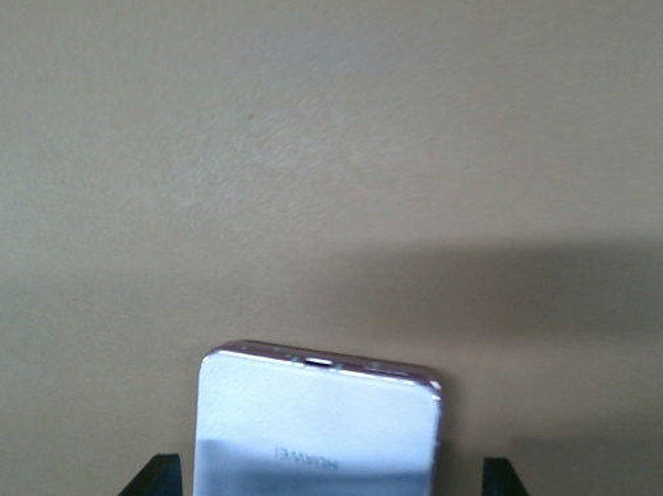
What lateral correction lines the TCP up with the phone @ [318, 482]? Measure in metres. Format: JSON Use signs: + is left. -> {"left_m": 0.005}
